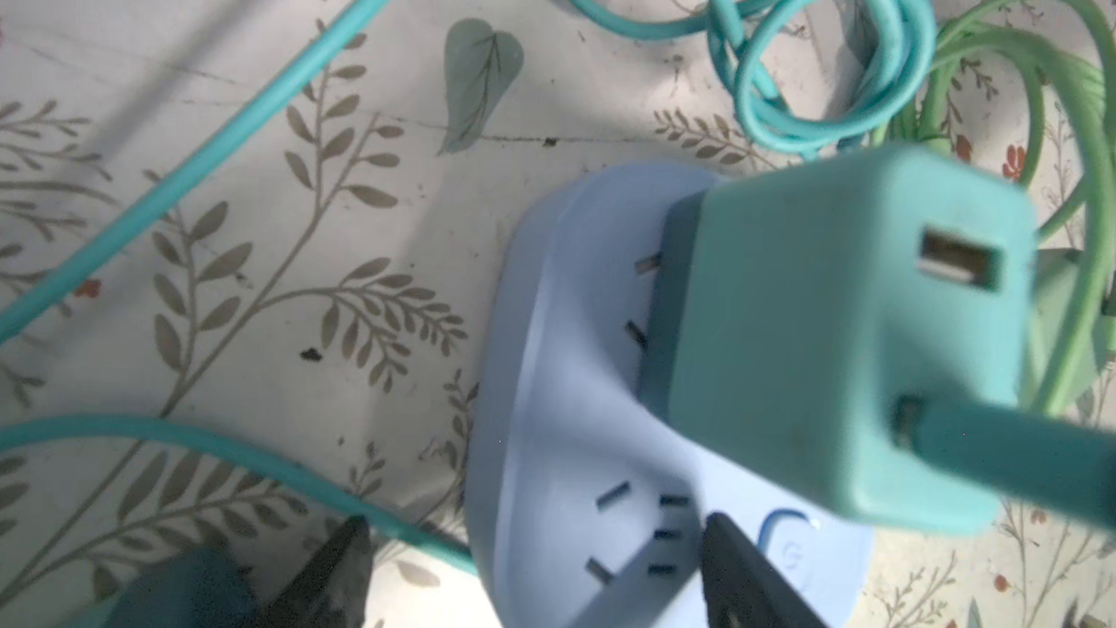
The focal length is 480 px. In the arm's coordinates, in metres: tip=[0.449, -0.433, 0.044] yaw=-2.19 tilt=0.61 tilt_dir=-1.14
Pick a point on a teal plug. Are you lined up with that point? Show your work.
Teal plug: pixel (841, 290)
Where the gripper would land if it went straight down: (530, 545)
Gap right in the picture ≈ 0.018 m
Gap up in the picture ≈ 0.046 m
Picture right, in the arm's axes = (cos(yaw), sin(yaw)) = (cos(-2.19), sin(-2.19)) = (-0.580, -0.814)
Picture up, in the arm's axes = (-sin(yaw), cos(yaw)) = (0.814, -0.580)
Move = gap right × picture right + gap up × picture up = 0.018 × (-0.580, -0.814) + 0.046 × (0.814, -0.580) = (0.027, -0.041) m
Target = tip + move = (0.449, -0.433) + (0.027, -0.041) = (0.476, -0.474) m
Distance to move = √(0.027² + (-0.041)²) = 0.049 m
Lined up (within 0.02 m)? 0.049 ≥ 0.02, so no
